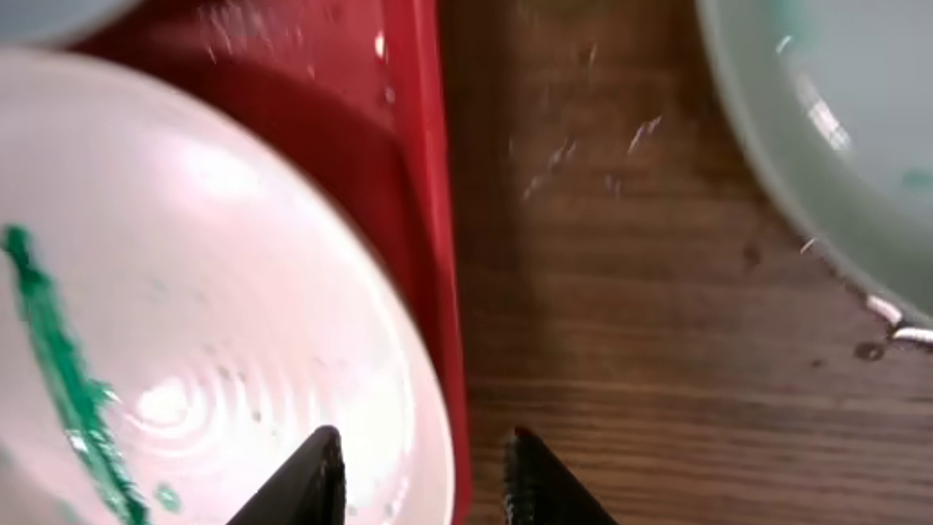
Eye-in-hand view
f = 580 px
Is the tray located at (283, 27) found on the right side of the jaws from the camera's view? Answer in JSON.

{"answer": false}

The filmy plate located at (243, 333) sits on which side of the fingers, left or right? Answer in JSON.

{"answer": "left"}

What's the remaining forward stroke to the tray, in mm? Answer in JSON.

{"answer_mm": 64}

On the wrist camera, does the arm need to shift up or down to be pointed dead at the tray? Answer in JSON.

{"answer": "up"}

